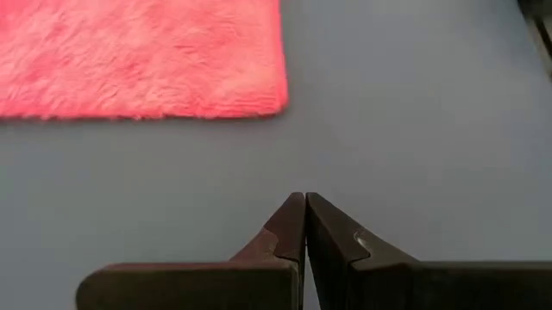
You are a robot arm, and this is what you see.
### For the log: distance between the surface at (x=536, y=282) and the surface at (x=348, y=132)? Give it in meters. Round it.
0.12 meters

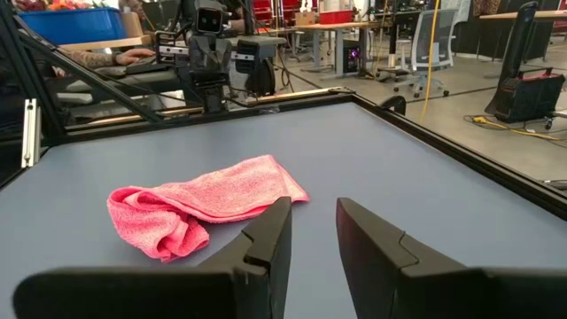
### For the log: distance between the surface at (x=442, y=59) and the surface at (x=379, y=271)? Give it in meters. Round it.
4.42 meters

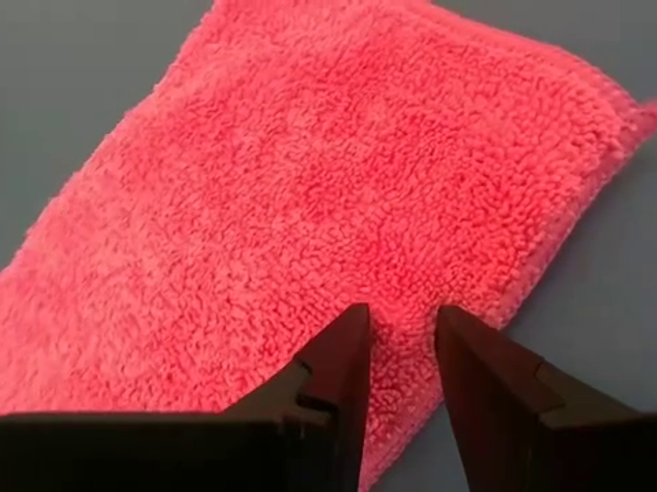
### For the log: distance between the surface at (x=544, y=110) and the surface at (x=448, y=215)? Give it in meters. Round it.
0.04 meters

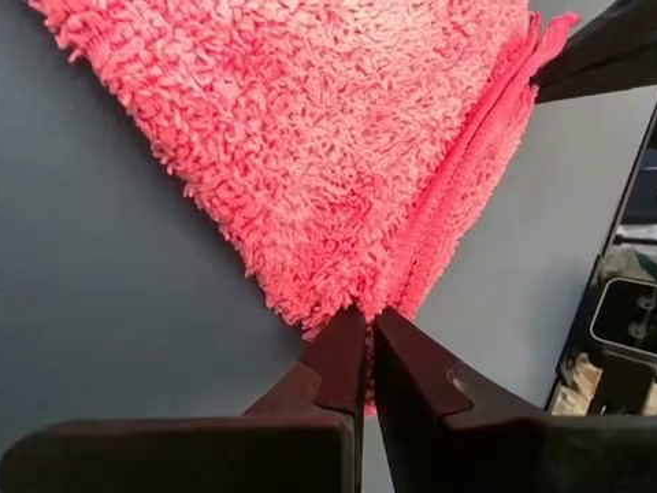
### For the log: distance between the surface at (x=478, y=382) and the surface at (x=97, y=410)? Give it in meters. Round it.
0.07 meters

